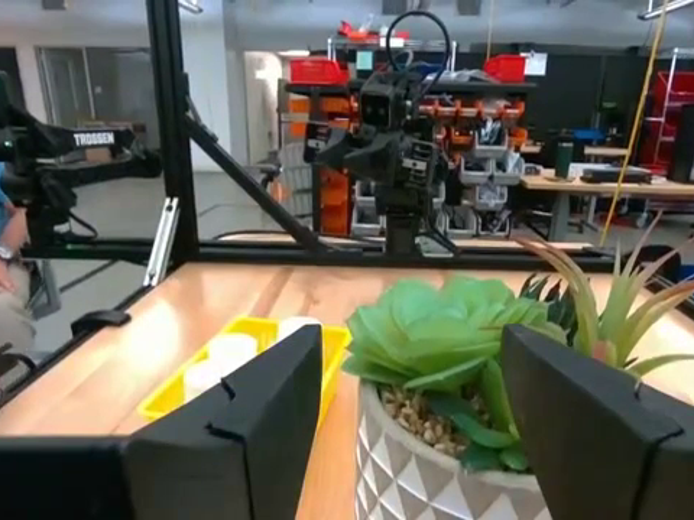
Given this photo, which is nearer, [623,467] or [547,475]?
[623,467]

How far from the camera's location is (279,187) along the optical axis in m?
2.88

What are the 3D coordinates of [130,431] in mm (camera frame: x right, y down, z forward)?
(-173, 137, 379)

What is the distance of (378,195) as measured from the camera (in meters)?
0.73

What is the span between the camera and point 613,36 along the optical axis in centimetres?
415.5

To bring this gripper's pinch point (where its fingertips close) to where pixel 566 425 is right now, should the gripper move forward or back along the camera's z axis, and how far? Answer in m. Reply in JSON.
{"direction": "back", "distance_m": 0.033}

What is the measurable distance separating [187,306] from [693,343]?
0.61m

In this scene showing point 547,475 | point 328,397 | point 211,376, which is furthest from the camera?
point 328,397

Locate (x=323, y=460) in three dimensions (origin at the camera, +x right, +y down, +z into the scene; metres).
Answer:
(-0.018, 0.149, 0.348)

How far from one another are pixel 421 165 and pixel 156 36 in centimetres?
42.5

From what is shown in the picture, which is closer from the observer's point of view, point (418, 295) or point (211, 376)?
point (418, 295)

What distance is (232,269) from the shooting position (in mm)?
754

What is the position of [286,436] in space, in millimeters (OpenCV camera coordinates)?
(-10, 29, 77)

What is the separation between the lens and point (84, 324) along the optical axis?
55.7 cm

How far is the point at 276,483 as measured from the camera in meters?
0.07

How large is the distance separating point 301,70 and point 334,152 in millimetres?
2150

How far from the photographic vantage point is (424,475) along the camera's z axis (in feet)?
0.58

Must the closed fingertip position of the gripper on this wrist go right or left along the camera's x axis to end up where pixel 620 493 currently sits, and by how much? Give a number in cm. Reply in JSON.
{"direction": "right", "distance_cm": 2.3}

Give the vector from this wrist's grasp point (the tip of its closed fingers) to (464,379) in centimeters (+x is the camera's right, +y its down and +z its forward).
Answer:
(3.3, 2.9, 7.9)

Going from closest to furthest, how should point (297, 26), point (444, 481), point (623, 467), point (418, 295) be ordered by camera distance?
point (623, 467) < point (444, 481) < point (418, 295) < point (297, 26)

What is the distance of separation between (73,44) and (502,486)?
5.54 m

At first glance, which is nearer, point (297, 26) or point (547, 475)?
point (547, 475)

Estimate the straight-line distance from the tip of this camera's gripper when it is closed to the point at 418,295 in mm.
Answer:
139

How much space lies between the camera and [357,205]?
7.744 feet

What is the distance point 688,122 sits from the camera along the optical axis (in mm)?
2254

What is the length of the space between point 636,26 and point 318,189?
11.629ft

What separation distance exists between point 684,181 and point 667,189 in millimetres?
298
